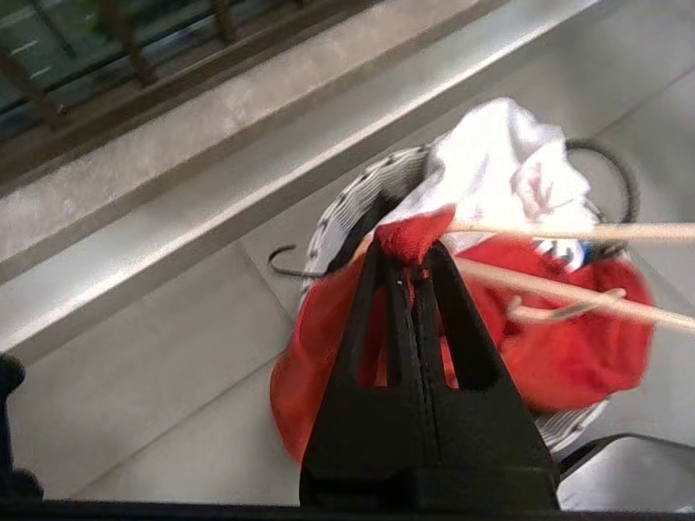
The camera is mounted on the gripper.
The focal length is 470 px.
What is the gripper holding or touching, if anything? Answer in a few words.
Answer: A piece of red fabric
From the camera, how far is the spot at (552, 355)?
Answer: Around 471 mm
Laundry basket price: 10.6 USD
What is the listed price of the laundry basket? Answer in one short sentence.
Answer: The listed price of the laundry basket is 10.6 USD.
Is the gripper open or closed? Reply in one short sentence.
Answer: The gripper's jaws are closed.
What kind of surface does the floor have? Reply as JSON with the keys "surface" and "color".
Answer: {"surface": "tiles with visible seams", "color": "gray"}
